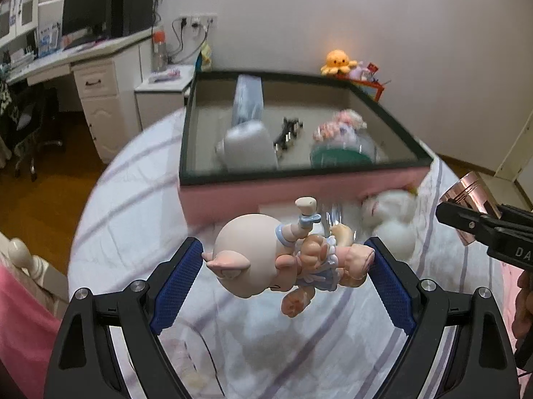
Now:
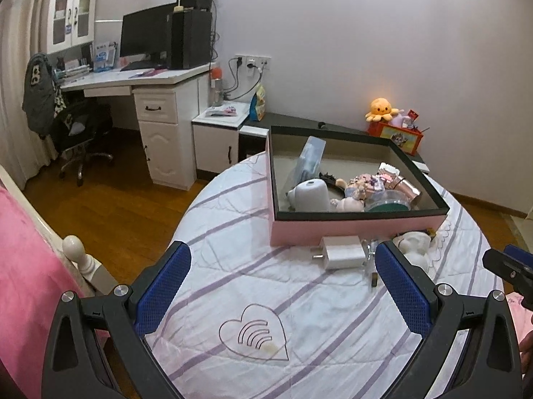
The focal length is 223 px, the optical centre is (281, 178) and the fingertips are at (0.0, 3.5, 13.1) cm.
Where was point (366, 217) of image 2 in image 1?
[318, 173]
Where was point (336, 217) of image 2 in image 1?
[274, 176]
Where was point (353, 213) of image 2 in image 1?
[301, 170]
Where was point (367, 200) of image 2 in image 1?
[321, 152]
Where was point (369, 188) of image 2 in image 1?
[323, 137]
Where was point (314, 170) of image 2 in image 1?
[252, 116]
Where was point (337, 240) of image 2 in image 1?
[281, 208]
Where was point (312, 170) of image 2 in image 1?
[250, 117]
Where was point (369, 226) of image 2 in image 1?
[324, 186]
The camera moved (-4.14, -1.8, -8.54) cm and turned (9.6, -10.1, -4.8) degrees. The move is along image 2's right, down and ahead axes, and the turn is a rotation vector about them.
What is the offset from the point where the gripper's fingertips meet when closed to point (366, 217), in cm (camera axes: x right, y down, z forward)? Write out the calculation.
Match in image 1: (318, 173)
Lens distortion: small
With the camera's turn undone = (318, 173) rotated by (-9.6, 10.1, 4.8) degrees = (360, 216)
Disparity in x = 360 - 366 = -6 px, too small to triangulate
Estimated depth ~ 25.6 cm
Right of the camera ~ 10.5 cm
Down from the camera ~ 4.8 cm
From the fingertips = (right, down, depth) - fingertips = (10.5, 4.8, 25.6) - (0.0, 3.5, 13.1) = (10.5, 1.3, 12.5) cm
Would the fingertips close on that exact spot? no
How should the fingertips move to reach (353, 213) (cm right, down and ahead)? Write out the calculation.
Match in image 1: (301, 170)
Lens distortion: too large to triangulate
Estimated depth ~ 25.1 cm
Right of the camera ~ 8.5 cm
Down from the camera ~ 4.1 cm
From the fingertips = (right, down, depth) - fingertips = (8.5, 4.1, 25.1) - (0.0, 3.5, 13.1) = (8.5, 0.6, 12.0) cm
Would the fingertips close on that exact spot? no
